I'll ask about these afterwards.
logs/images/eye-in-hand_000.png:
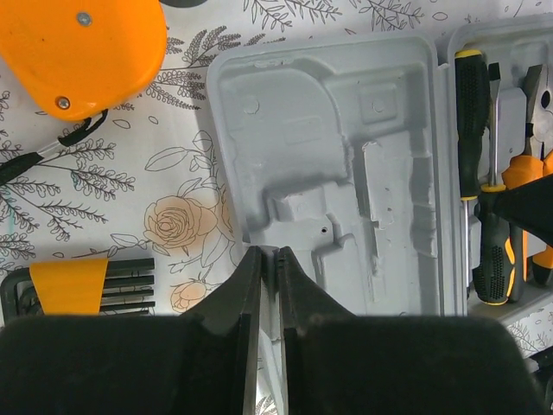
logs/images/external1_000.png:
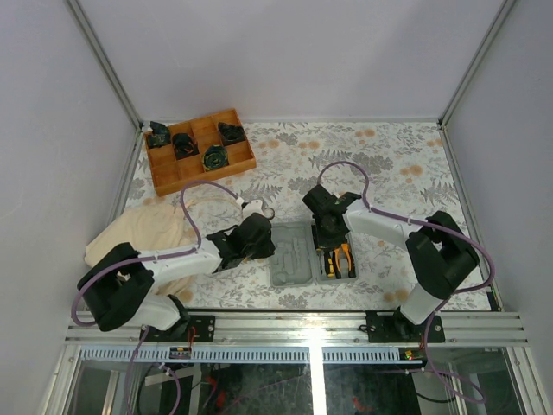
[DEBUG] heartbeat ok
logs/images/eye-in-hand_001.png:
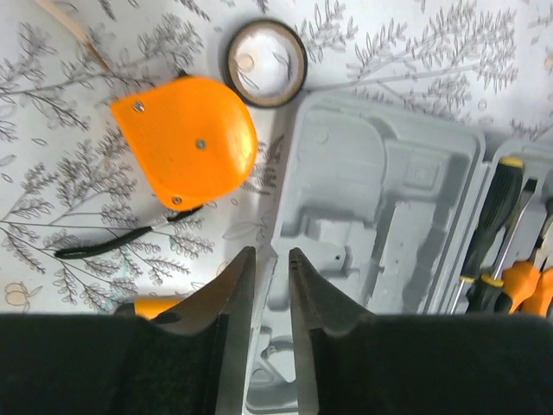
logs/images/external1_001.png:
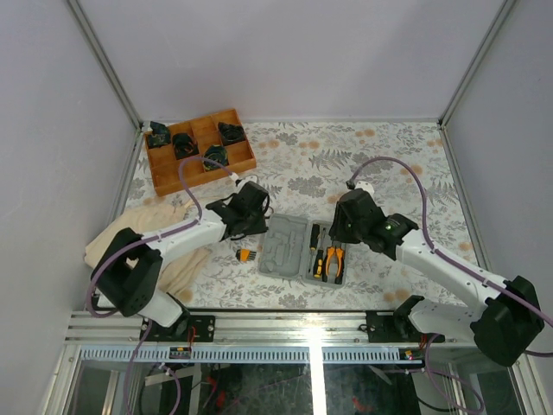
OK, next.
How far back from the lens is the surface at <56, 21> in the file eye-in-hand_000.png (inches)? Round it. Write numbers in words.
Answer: four inches
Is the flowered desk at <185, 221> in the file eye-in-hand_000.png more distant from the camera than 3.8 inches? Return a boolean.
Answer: true
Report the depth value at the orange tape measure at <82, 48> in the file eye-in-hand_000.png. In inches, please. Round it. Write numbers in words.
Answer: five inches
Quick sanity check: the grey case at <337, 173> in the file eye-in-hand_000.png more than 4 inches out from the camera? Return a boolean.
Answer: true
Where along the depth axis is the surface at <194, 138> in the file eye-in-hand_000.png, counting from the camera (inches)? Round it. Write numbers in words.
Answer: six inches
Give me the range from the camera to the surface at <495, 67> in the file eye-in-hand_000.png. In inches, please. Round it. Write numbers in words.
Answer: eight inches
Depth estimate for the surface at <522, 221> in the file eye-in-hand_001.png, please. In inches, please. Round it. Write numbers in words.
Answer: nine inches
